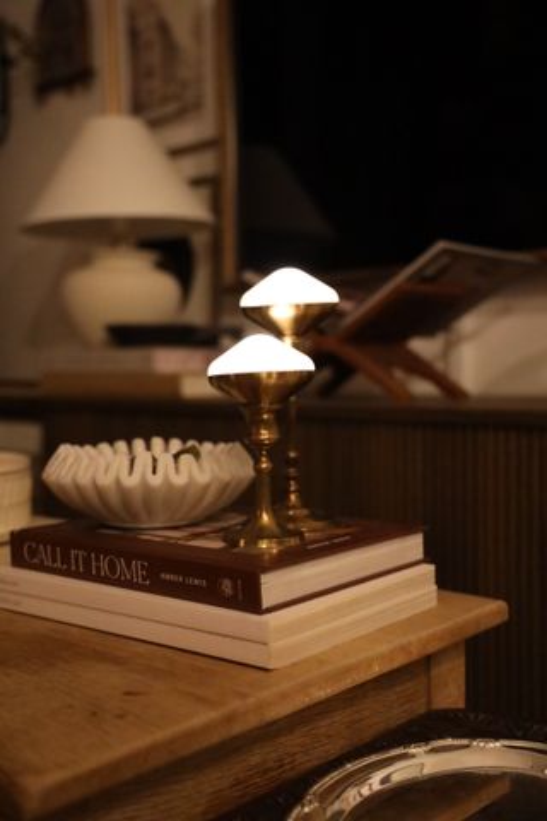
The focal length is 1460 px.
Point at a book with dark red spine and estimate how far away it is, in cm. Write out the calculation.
Pixel: (216, 561)
Edge pixels: (11, 558), (417, 561)
Size in pixels = √((417 − 11)² + (561 − 558)²) = 406 px
Real size ≈ 34.3 cm
Depth = focal length × real size / size in pixels = 1460 × 34.3 / 406 = 123.3 cm
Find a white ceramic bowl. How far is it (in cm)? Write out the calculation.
Pixel: (149, 479)
Edge pixels: (45, 481), (252, 478)
Size in pixels = √((252 − 45)² + (481 − 478)²) = 207 px
Real size ≈ 18.4 cm
Depth = focal length × real size / size in pixels = 1460 × 18.4 / 207 = 129.8 cm
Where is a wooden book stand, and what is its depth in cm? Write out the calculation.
Pixel: (414, 317)
Edge pixels: (318, 392), (530, 253)
Size in pixels = √((530 − 318)² + (392 − 253)²) = 254 px
Real size ≈ 33.9 cm
Depth = focal length × real size / size in pixels = 1460 × 33.9 / 254 = 194.9 cm
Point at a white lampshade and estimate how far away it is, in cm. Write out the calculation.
Pixel: (117, 187)
Edge pixels: (45, 189), (194, 192)
Size in pixels = √((194 − 45)² + (192 − 189)²) = 149 px
Real size ≈ 25.1 cm
Depth = focal length × real size / size in pixels = 1460 × 25.1 / 149 = 245.9 cm
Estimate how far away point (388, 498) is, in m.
1.78
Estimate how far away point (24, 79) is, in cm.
327.6
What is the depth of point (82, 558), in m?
1.27
